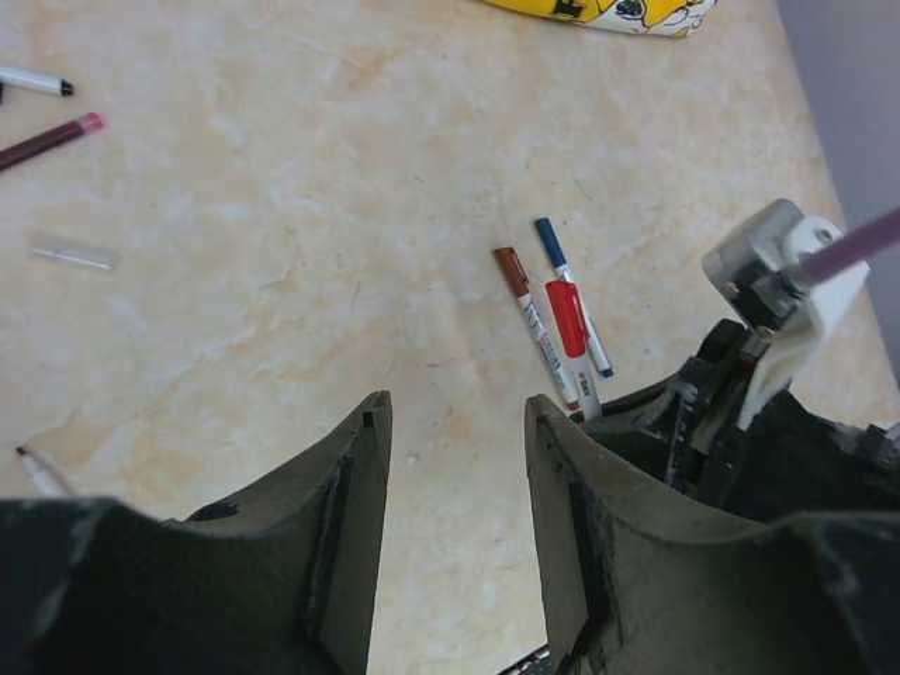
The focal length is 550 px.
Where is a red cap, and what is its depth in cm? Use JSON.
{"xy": [564, 294], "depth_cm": 27.3}
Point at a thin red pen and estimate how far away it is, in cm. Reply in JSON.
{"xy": [89, 123], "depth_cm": 32.1}
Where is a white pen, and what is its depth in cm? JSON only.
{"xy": [45, 85], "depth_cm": 31.2}
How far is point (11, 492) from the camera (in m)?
0.287
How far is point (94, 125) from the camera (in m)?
0.324
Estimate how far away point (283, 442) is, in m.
0.348
